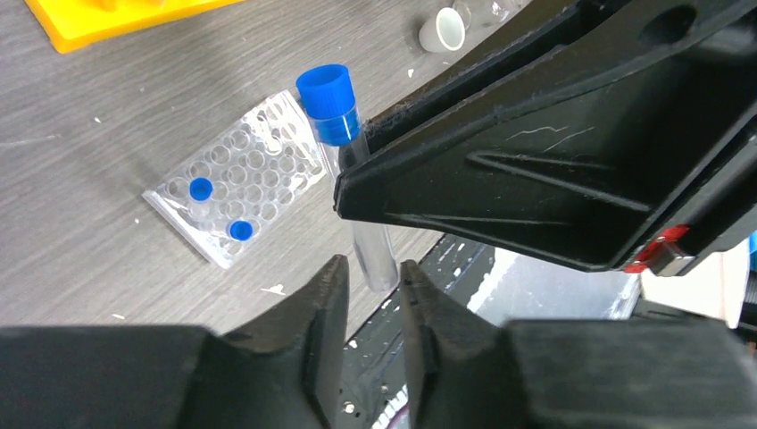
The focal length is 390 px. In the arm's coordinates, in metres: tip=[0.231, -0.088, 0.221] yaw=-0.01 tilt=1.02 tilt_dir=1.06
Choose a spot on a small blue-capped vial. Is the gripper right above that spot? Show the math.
Small blue-capped vial: pixel (240, 230)
Spot straight below the gripper: (217, 234)
Gap right in the picture ≈ -0.008 m (measured in the arm's xy plane; from this camera angle, the point appears right of the landing spot)
Gap up in the picture ≈ 0.007 m
Picture right, in the arm's axes = (cos(yaw), sin(yaw)) = (cos(-0.01), sin(-0.01)) = (1.000, -0.010)
Picture up, in the arm's axes = (-sin(yaw), cos(yaw)) = (0.010, 1.000)
Move = gap right * picture right + gap up * picture up = -0.008 * (1.000, -0.010) + 0.007 * (0.010, 1.000) = (-0.008, 0.007) m
Target = tip + move = (0.231, -0.088) + (-0.008, 0.007) = (0.223, -0.081) m
Length of the move = sqrt((-0.008)^2 + 0.007^2) = 0.011 m
Lined up (within 0.02 m)? 0.011 < 0.02, so yes
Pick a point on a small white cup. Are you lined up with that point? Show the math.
Small white cup: pixel (443, 30)
Spot straight below the gripper: (217, 234)
Gap right in the picture ≈ 0.237 m
Gap up in the picture ≈ 0.219 m
Picture right, in the arm's axes = (cos(yaw), sin(yaw)) = (cos(-0.01), sin(-0.01)) = (1.000, -0.010)
Picture up, in the arm's axes = (-sin(yaw), cos(yaw)) = (0.010, 1.000)
Move = gap right * picture right + gap up * picture up = 0.237 * (1.000, -0.010) + 0.219 * (0.010, 1.000) = (0.239, 0.217) m
Target = tip + move = (0.231, -0.088) + (0.239, 0.217) = (0.470, 0.129) m
Length of the move = sqrt(0.239^2 + 0.217^2) = 0.323 m
Lined up (within 0.02 m)? 0.323 >= 0.02, so no
